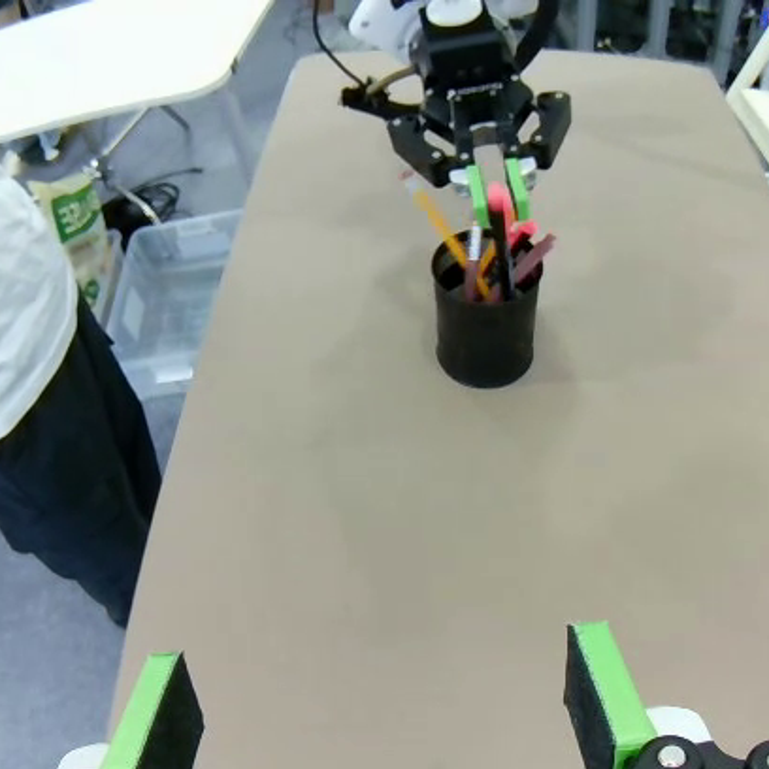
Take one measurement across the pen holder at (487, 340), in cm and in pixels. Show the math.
Real size: about 7.6 cm
Edges: (437, 314), (535, 325)
Size in the image = sqrt((535 - 437)^2 + (325 - 314)^2) = 99 px
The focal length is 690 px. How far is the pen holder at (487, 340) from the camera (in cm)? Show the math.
Distance from the camera = focal length * real size / size in the image = 690 * 7.6 / 99 = 53.0 cm
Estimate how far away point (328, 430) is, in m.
0.546
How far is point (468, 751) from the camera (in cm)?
41.3
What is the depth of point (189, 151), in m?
2.381
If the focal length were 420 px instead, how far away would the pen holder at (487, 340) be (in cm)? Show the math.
Distance from the camera = focal length * real size / size in the image = 420 * 7.6 / 99 = 32.2 cm
